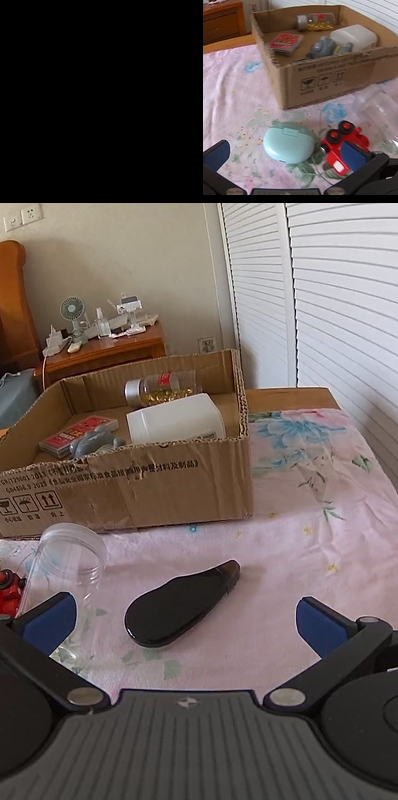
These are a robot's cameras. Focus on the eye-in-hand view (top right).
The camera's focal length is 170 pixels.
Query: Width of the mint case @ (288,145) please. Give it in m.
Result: ~0.060 metres
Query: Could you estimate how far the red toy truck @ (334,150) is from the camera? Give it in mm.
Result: ~173 millimetres
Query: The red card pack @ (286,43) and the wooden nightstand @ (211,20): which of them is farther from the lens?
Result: the wooden nightstand
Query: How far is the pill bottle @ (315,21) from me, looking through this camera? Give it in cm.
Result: ~38.2 centimetres
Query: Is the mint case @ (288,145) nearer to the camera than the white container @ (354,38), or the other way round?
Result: the mint case
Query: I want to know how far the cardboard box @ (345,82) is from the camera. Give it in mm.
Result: ~245 millimetres
